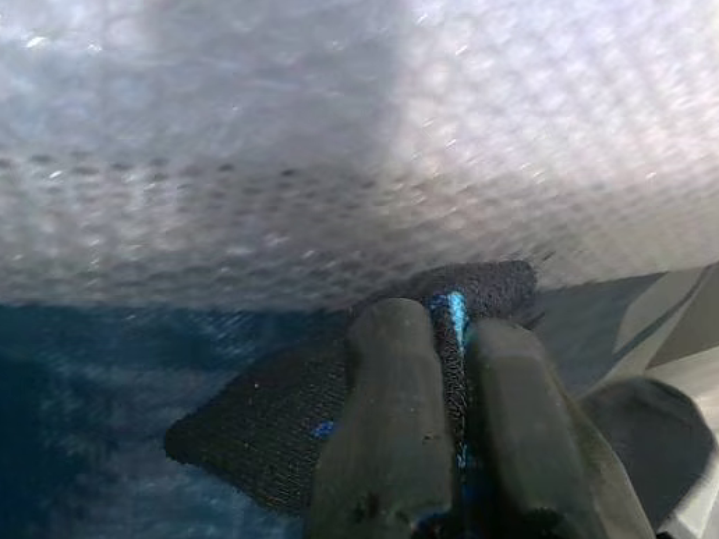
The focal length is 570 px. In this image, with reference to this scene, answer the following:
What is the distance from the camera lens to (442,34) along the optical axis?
114 millimetres

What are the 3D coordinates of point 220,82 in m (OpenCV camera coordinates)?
(-0.026, -0.036, 0.111)

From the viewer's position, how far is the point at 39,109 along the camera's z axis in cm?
10.8

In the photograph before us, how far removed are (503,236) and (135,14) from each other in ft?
0.41

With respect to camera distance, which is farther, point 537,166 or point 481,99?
point 537,166

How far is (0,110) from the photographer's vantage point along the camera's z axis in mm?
106

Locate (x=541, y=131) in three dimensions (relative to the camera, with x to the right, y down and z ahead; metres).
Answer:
(0.048, -0.036, 0.147)

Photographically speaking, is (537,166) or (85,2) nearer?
(85,2)

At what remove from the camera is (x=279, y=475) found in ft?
0.36

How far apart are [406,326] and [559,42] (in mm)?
82

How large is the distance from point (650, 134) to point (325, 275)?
0.11 meters

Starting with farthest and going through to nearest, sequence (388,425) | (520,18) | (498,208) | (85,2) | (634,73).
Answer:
1. (498,208)
2. (634,73)
3. (520,18)
4. (85,2)
5. (388,425)

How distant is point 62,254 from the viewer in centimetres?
14.4

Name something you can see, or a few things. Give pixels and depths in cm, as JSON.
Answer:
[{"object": "small dark knitted cloth", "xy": [262, 412], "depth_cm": 11.7}]

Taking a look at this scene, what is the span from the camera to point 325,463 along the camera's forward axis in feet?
0.21

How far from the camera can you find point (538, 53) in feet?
0.41

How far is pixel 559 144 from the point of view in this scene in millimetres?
153

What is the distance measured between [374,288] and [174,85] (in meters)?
0.10
